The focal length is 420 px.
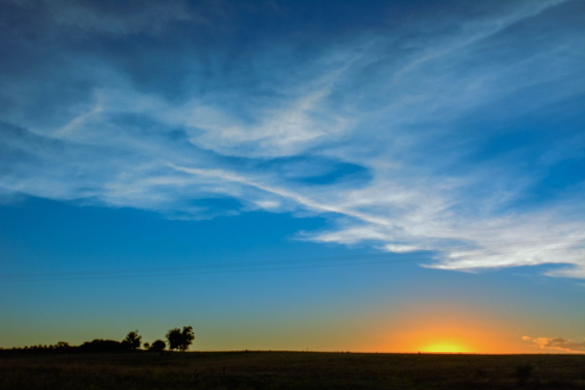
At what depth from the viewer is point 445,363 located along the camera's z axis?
7456 centimetres

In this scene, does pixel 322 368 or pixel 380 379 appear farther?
pixel 322 368

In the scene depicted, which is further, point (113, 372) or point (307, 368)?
point (307, 368)

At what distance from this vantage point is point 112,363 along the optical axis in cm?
7669

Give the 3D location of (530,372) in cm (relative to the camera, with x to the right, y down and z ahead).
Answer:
(2879, 2147, 5075)

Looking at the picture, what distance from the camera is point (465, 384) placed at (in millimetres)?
43219

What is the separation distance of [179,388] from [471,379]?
31449 millimetres

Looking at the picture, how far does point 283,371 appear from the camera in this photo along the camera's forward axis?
5750 cm

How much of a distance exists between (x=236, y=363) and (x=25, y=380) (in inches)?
1745

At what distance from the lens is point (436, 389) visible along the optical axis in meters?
40.2

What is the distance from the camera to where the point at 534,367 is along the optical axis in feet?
195

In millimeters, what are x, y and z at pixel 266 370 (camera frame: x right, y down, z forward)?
(-3768, 25010, 59906)

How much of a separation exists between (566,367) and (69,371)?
65.8 m

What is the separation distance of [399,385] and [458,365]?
98.3ft

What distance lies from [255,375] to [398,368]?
2404 cm

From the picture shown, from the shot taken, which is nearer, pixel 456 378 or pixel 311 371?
pixel 456 378

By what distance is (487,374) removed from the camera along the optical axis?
52094mm

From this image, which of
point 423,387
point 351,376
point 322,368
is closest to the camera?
point 423,387

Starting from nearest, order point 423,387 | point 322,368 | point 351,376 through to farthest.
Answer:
1. point 423,387
2. point 351,376
3. point 322,368

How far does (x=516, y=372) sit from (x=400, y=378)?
14.2m

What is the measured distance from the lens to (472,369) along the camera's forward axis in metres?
59.2

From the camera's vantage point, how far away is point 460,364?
70.1 meters

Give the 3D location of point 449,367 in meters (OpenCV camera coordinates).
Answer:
(23.82, 26.28, 63.97)
